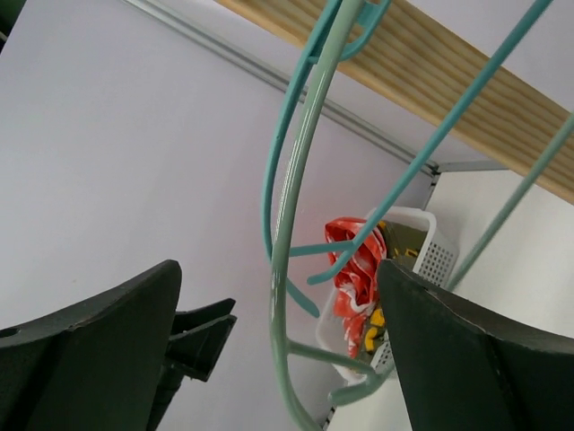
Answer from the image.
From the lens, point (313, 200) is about 83.9 centimeters away.
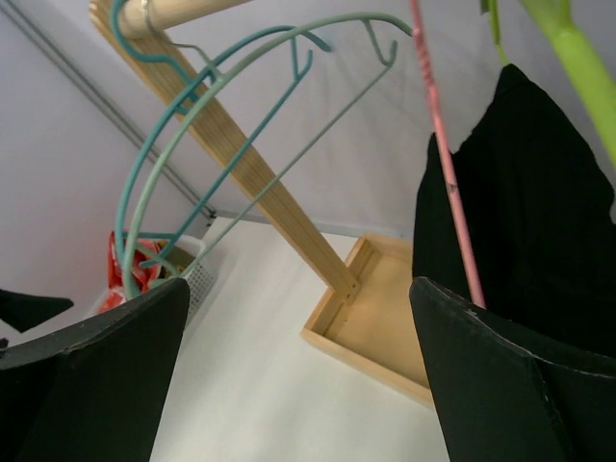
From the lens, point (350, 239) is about 81.8 centimeters away.
